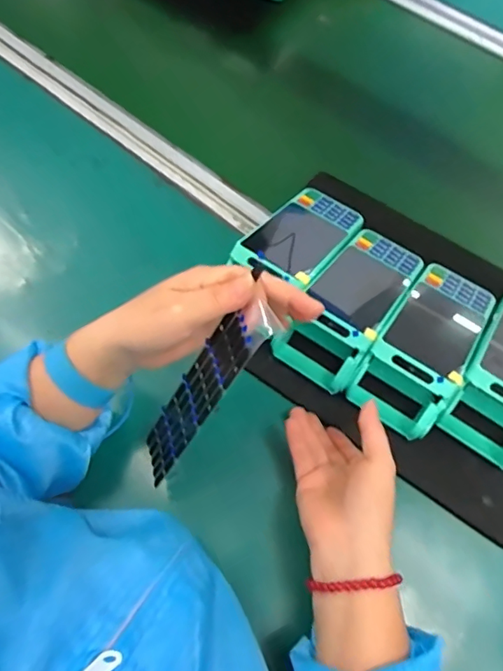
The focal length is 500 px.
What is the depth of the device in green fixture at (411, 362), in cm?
44.8
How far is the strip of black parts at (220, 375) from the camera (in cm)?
36.2
